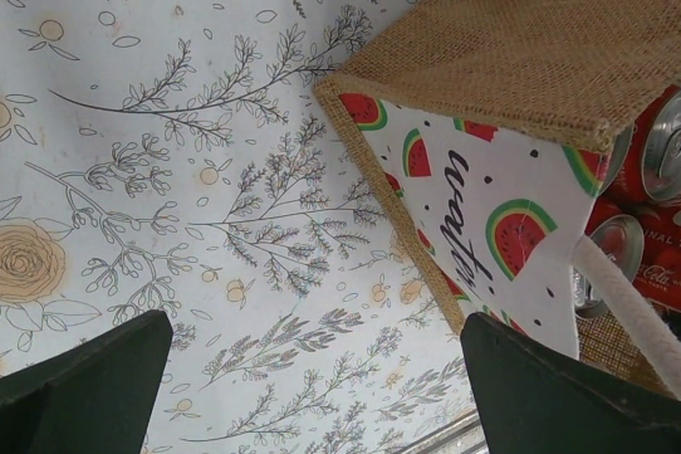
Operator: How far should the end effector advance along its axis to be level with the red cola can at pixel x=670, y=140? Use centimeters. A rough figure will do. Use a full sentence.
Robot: Depth-wise, along the approach, the red cola can at pixel x=670, y=140 lies in front of the fingers by 10 centimeters.
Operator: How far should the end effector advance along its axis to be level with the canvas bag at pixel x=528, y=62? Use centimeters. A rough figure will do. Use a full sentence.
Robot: Depth-wise, along the approach, the canvas bag at pixel x=528, y=62 lies in front of the fingers by 11 centimeters.
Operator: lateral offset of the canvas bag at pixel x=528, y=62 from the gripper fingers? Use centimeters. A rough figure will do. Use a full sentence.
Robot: The side offset from the fingertips to the canvas bag at pixel x=528, y=62 works out to 9 centimeters right.
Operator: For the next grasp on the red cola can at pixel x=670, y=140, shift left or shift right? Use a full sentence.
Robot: In this image, the red cola can at pixel x=670, y=140 sits on the gripper's right.
